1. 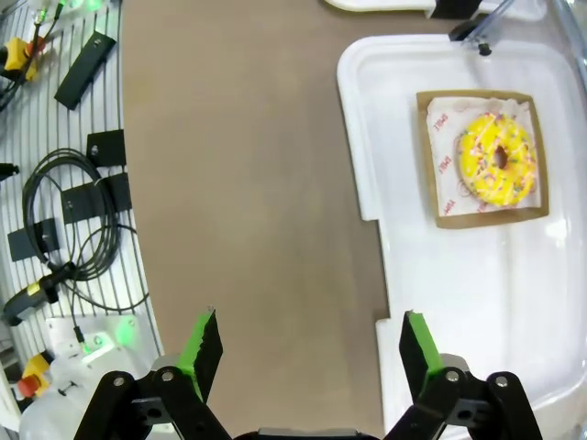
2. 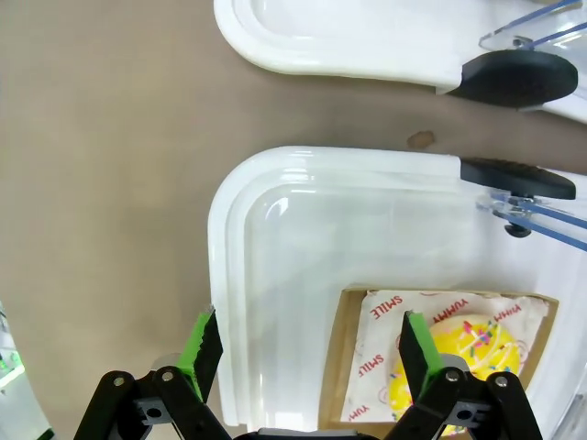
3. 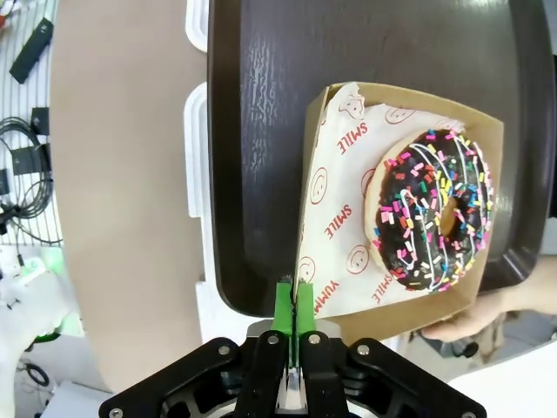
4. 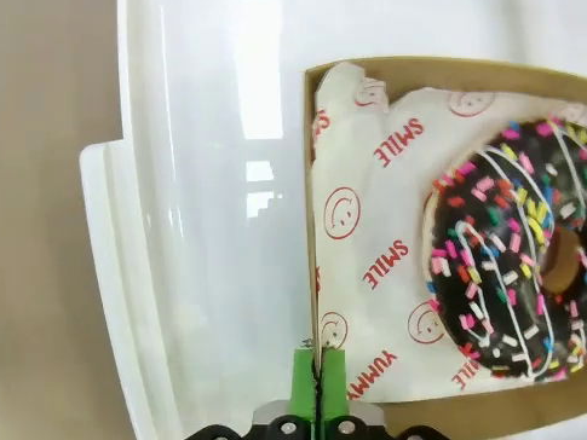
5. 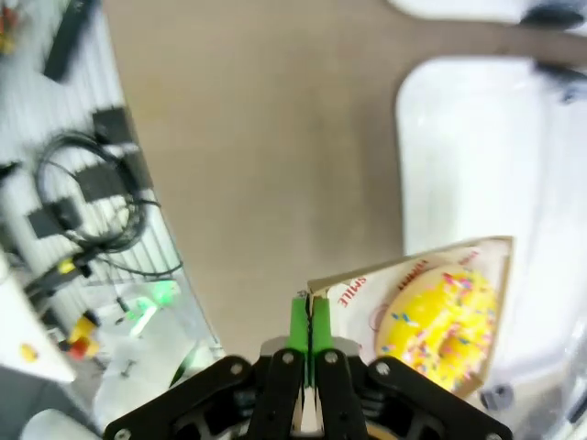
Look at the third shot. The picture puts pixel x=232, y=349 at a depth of 9.7 centimeters.
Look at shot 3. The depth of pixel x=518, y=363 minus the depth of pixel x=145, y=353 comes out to 9.1 centimeters.
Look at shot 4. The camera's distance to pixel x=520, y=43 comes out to 14.9 centimeters.
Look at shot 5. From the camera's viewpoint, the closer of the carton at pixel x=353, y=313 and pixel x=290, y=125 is the carton at pixel x=353, y=313.
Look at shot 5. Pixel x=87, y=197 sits 48.8 centimeters from the camera.
